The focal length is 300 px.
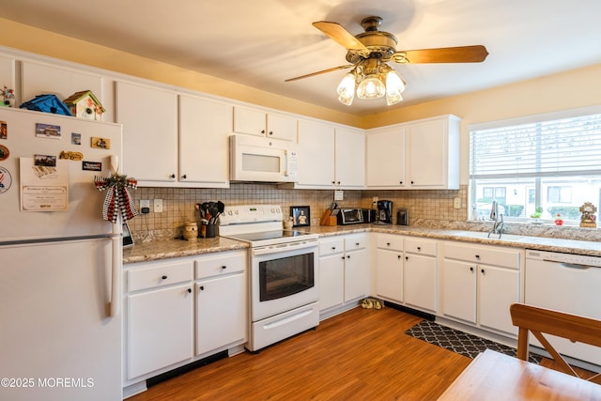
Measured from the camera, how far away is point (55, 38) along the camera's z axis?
2.16m

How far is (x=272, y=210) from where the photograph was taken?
11.1 ft

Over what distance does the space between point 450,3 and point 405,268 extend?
244cm

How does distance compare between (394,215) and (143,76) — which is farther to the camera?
(394,215)

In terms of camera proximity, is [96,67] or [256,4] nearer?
[256,4]

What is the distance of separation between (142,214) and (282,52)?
177 centimetres

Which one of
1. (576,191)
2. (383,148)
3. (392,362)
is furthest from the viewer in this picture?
(383,148)

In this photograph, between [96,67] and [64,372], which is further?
[96,67]

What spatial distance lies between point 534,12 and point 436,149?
5.37 feet

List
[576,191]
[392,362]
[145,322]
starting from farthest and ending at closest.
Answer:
[576,191] → [392,362] → [145,322]

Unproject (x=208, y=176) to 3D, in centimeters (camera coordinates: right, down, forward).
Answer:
(-79, -21, 263)

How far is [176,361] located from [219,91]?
7.81 feet

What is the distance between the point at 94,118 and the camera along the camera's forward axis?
190 cm

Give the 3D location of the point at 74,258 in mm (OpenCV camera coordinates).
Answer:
(-1205, 311, 1622)

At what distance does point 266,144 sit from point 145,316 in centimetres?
177

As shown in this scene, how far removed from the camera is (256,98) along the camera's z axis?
332cm

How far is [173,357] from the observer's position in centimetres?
213

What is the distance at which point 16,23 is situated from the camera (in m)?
2.02

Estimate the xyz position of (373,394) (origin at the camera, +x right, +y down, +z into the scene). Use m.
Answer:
(0.48, 1.29, 2.02)

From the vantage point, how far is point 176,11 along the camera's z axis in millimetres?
1909

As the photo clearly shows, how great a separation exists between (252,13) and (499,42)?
1.80m

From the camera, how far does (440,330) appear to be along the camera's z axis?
2.95 meters

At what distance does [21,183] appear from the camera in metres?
1.48
